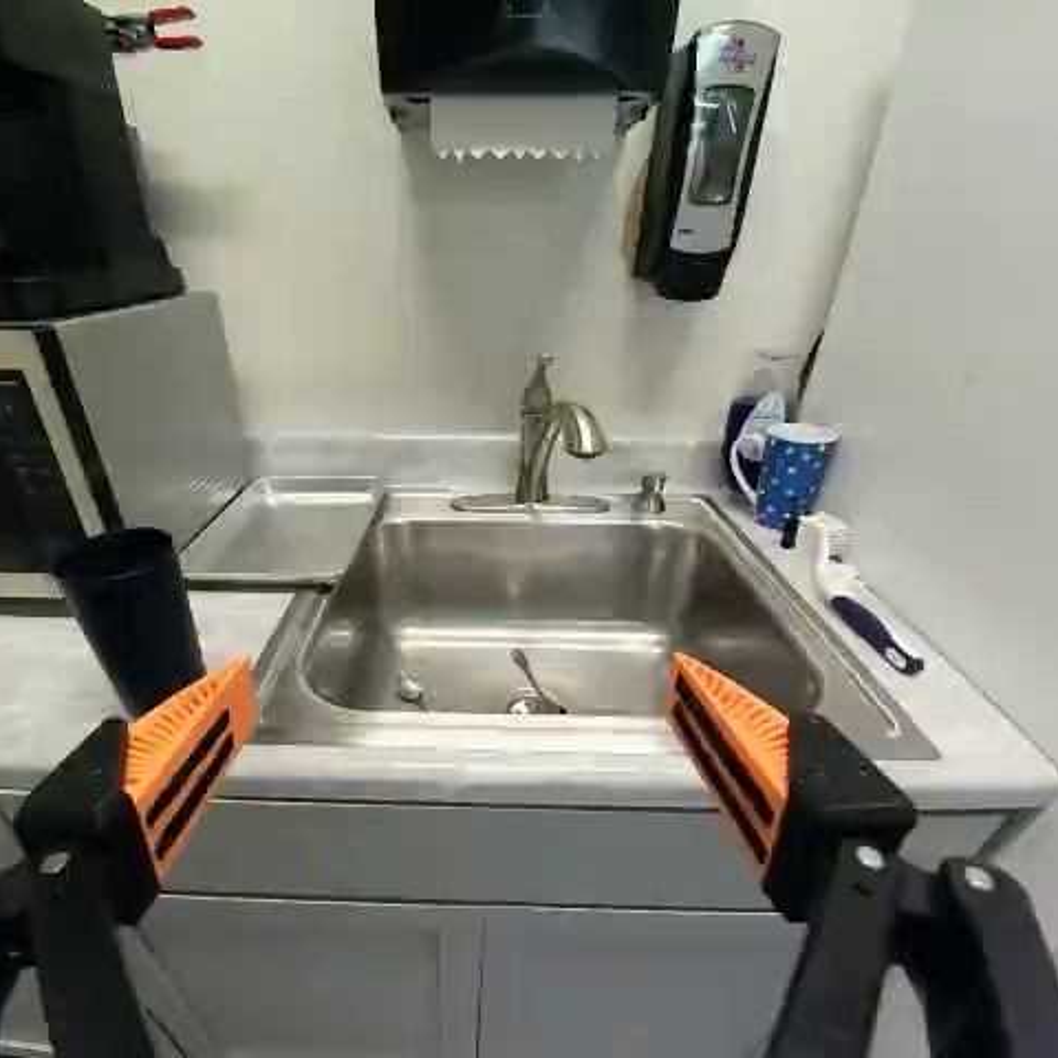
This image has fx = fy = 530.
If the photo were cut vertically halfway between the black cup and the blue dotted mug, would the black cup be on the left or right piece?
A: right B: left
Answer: B
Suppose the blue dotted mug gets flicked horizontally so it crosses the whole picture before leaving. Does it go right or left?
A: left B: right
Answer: A
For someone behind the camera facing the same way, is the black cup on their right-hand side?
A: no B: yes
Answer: A
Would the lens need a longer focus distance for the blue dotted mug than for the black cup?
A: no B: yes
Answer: B
